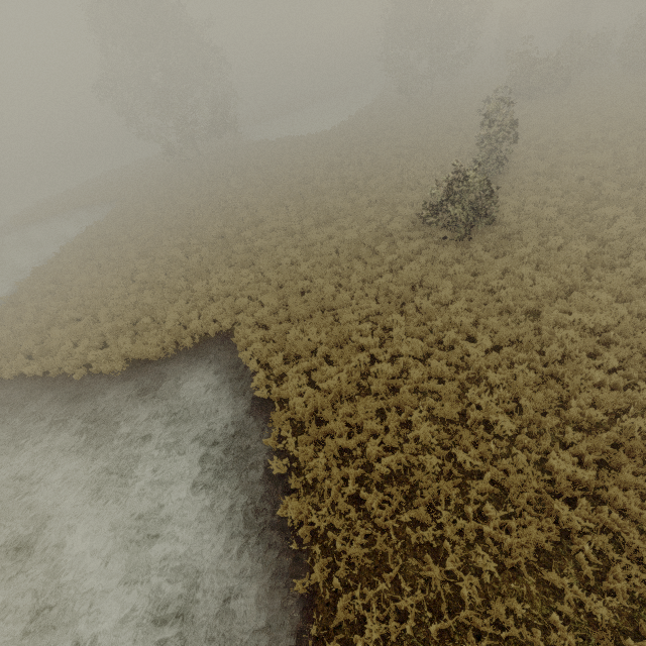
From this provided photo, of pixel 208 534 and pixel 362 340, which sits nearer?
pixel 208 534

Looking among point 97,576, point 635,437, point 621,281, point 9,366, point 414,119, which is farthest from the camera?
point 414,119

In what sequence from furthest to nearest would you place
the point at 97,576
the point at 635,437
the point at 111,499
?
the point at 111,499
the point at 97,576
the point at 635,437

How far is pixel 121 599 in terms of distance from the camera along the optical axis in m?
7.14

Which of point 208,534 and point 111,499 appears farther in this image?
point 111,499

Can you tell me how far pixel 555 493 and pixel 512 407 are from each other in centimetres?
218

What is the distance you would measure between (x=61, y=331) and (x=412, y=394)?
16228 mm

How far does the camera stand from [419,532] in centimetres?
659

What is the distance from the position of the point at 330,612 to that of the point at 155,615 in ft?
12.4

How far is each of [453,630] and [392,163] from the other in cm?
2518

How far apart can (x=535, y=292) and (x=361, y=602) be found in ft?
33.8

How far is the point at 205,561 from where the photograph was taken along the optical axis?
7258 mm

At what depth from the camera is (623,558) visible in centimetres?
539

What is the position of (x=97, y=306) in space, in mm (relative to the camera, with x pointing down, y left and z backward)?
(-856, 11590, -16594)

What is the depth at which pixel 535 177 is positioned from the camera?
17656mm

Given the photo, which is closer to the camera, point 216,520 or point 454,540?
point 454,540

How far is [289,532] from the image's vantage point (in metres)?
7.21

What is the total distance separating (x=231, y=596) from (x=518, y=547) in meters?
5.72

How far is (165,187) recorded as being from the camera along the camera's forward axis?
33719 millimetres

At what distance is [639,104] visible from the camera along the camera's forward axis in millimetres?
22047

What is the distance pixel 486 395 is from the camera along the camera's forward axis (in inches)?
313
